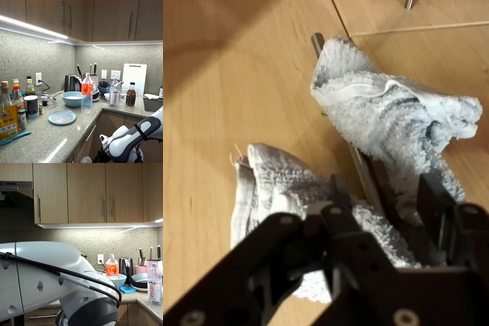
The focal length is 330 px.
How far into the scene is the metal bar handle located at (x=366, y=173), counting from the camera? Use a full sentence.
The z-distance from the camera to the metal bar handle located at (x=366, y=173) is 216 millimetres.
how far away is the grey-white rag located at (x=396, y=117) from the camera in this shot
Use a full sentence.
The camera depth at the grey-white rag located at (x=396, y=117) is 189 millimetres.
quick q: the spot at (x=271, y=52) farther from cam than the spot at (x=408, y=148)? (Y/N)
Y.
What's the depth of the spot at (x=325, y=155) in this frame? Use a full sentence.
The estimated depth of the spot at (x=325, y=155) from the camera is 264 millimetres.
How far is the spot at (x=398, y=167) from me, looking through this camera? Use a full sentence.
From the lens, the spot at (x=398, y=167) is about 194 millimetres away.
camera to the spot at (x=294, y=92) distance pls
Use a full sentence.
From where the picture was taken, the spot at (x=294, y=92) is about 303 millimetres away.
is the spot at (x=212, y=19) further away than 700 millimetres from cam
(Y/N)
N.
